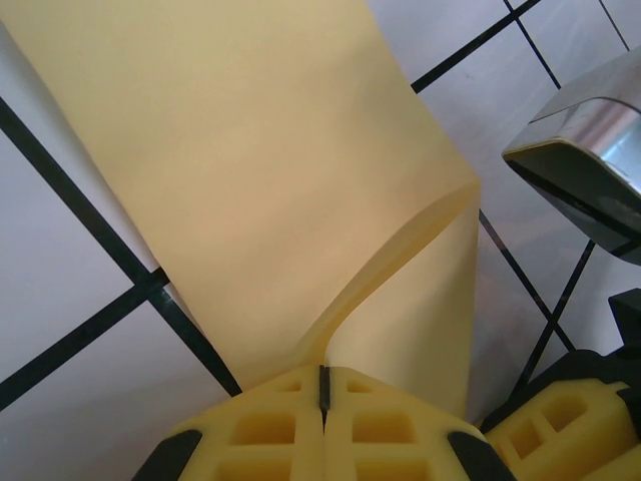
- Check whether the distance from the camera to point (170, 99) exceeds 21 centimeters.
- No.
- Which is at a greater distance from the camera, point (497, 272) or point (57, 447)?
- Point (497, 272).
- distance camera the paper near (260, 170)
In centimeters, please.
- 10.2 centimeters.
